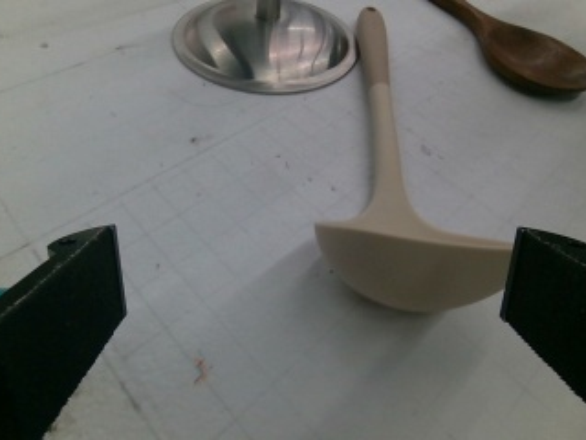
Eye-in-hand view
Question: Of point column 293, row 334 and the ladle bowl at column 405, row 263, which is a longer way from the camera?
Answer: point column 293, row 334

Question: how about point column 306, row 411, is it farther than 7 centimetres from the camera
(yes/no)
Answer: yes

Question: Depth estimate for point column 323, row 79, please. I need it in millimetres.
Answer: roughly 289 millimetres

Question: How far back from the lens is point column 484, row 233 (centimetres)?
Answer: roughly 22.3 centimetres

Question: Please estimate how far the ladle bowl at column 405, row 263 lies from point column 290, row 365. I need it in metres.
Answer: roughly 0.065 metres

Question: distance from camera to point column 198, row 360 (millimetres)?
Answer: roughly 163 millimetres

